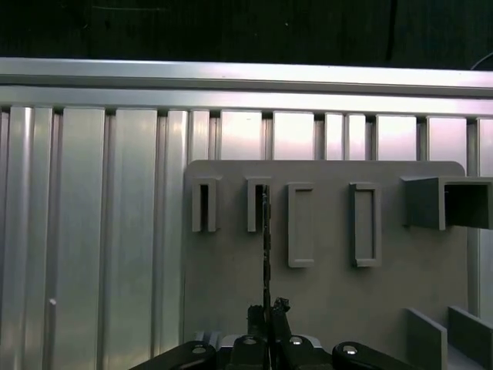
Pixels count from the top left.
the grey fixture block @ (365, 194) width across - 2.0 centimetres
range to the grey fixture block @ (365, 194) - 21.5 centimetres
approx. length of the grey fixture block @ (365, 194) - 5.8 centimetres
